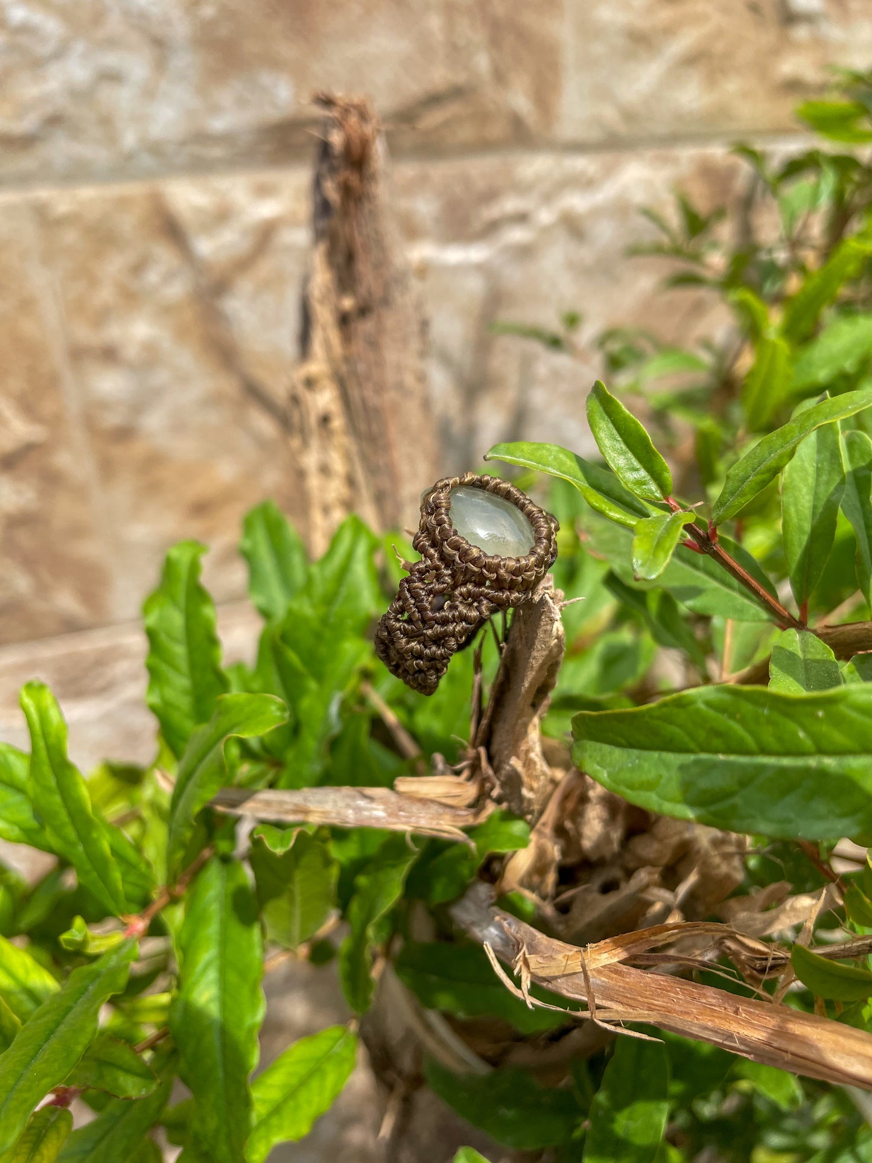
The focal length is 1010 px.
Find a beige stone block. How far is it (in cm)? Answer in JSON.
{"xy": [181, 360], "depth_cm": 31.5}
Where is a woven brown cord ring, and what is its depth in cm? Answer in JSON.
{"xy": [457, 584], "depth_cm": 12.0}
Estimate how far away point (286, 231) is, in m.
0.306
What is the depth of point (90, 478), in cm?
32.2
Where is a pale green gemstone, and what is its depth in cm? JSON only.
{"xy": [491, 522], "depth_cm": 12.1}
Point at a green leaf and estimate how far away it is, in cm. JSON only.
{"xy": [67, 801], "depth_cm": 15.1}
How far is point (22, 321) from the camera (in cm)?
29.0
